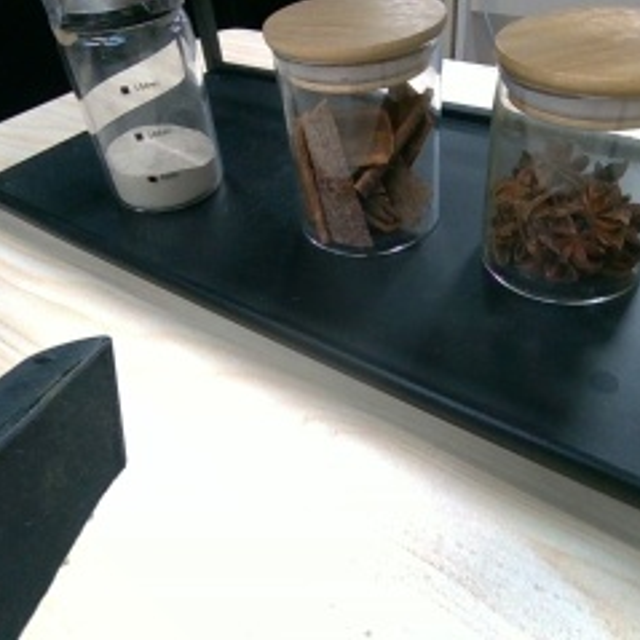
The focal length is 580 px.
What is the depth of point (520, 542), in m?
0.164
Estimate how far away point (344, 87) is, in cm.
20.2
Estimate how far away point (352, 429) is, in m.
0.197
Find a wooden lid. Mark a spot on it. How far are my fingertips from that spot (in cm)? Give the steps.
Where the fingertips would meet: pixel (379, 353), depth ≈ 11.2 cm
Wooden lid: pixel (328, 30), depth ≈ 20.5 cm
Forward = object depth - fingertip depth = 20.5 - 11.2 = 9.3 cm
Right of the fingertips ≈ -1.1 cm
Down from the fingertips ≈ -10.8 cm
Straight-line distance = √(forward² + right² + down²) = √(9.3² + (-1.1)² + (-10.8)²) = 14.3 cm
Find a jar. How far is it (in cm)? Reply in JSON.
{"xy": [609, 70], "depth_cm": 16.4}
